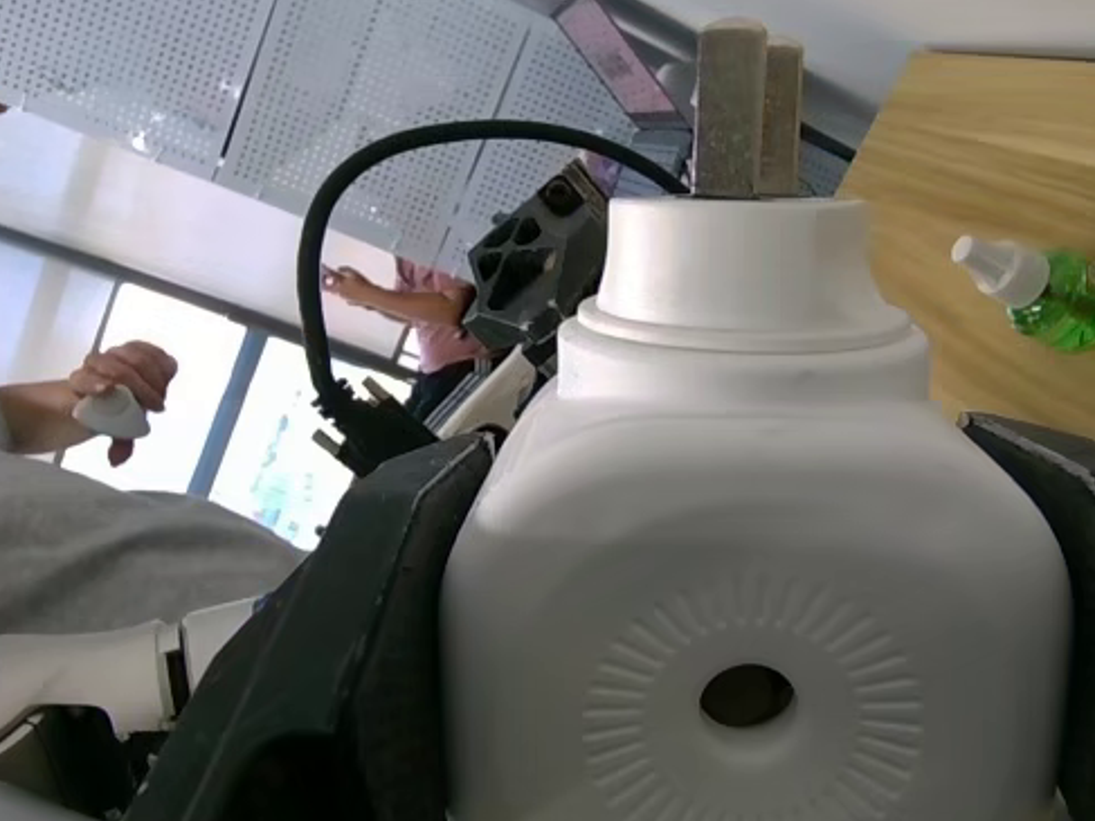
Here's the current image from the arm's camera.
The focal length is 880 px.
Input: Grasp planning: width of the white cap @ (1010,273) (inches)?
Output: Best guess: 1.0 inches.
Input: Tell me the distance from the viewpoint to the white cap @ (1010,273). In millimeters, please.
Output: Somewhere near 396 millimeters.
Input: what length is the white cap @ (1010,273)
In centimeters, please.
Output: 4.6 centimeters end to end.
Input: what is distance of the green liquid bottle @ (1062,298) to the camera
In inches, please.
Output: I'd say 16.0 inches.
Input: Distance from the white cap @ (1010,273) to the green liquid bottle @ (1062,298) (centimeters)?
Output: About 3.1 centimeters apart.
